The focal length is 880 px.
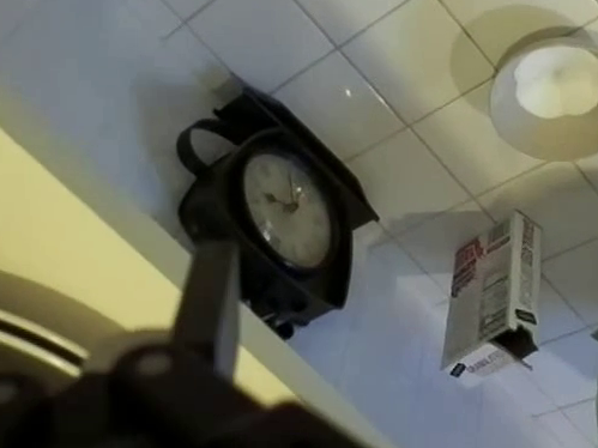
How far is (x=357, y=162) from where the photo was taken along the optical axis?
937 millimetres

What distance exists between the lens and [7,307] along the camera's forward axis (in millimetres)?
401

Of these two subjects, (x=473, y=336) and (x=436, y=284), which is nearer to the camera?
(x=473, y=336)

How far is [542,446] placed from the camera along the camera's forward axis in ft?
3.680

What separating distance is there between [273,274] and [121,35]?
27.8cm

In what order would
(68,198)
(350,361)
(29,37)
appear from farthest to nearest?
(350,361) → (29,37) → (68,198)

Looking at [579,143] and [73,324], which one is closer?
[73,324]

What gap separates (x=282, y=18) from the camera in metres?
0.841

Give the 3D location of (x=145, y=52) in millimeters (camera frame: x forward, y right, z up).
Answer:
(863, -151, 170)

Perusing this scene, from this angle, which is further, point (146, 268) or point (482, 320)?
point (482, 320)

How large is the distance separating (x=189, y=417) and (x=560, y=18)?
74.1 centimetres

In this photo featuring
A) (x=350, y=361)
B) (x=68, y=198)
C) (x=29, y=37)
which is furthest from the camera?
(x=350, y=361)

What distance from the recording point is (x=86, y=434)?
113mm

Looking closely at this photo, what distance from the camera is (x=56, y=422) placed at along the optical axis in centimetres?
11.2

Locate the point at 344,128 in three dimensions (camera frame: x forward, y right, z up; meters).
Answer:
(0.910, 0.047, 0.100)

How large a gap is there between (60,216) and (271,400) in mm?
129

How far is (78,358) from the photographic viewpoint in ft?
1.230

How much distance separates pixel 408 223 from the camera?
0.977 m

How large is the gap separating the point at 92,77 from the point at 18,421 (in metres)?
0.723

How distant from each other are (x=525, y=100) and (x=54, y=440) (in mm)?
760

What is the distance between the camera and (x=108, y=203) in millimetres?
371

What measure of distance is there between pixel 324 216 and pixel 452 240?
0.563 feet

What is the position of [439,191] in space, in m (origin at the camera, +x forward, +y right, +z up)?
(0.935, 0.150, 0.036)
